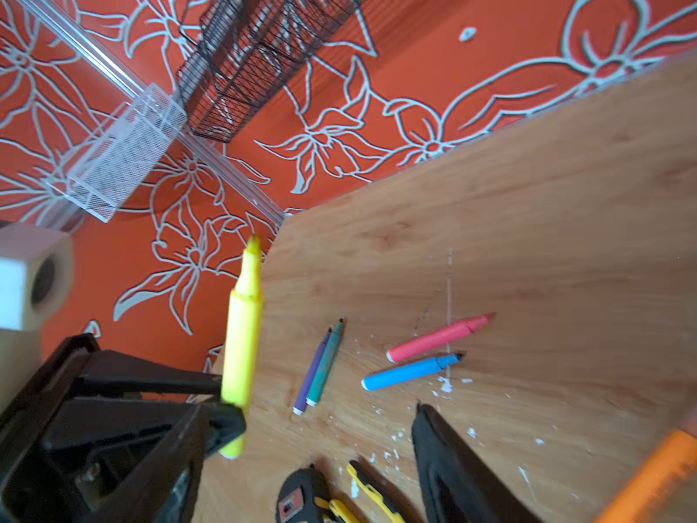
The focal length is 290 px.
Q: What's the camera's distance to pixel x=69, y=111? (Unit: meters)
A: Roughly 0.549 m from the viewpoint.
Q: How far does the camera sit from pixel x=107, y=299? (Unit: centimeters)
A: That's 57.0 cm.
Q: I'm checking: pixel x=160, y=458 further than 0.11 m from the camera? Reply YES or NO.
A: NO
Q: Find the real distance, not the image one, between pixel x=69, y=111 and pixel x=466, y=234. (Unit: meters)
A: I'd say 0.814 m.
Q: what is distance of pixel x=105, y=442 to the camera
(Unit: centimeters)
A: I'd estimate 11.5 cm.
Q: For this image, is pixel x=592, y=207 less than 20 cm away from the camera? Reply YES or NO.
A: NO
